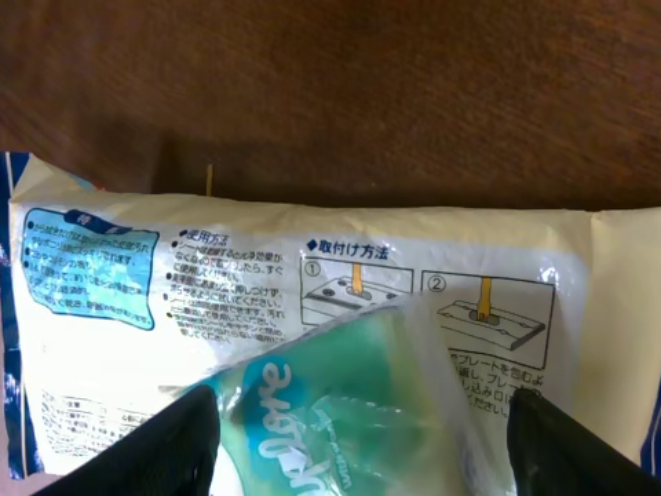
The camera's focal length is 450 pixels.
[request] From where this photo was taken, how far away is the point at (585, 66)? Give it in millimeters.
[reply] 113
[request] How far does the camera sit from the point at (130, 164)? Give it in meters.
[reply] 0.199
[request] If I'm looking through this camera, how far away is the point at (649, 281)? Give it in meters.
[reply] 0.088
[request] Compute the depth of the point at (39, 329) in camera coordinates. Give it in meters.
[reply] 0.167
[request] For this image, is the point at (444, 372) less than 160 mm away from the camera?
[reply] yes
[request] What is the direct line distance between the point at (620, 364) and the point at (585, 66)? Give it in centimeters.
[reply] 7.6
